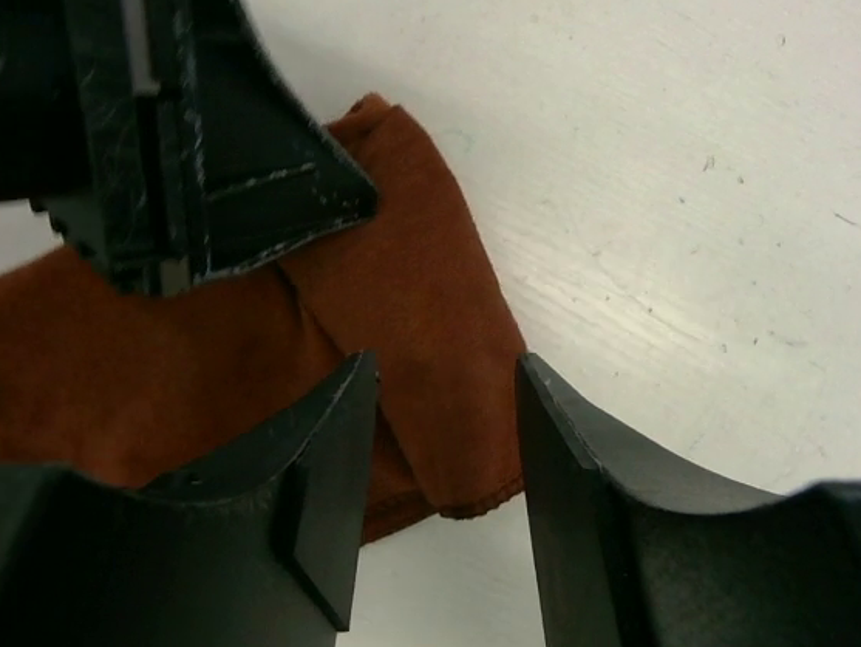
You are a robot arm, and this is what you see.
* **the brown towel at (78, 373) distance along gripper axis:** 0.041 meters
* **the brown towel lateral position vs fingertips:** 0.139 meters left
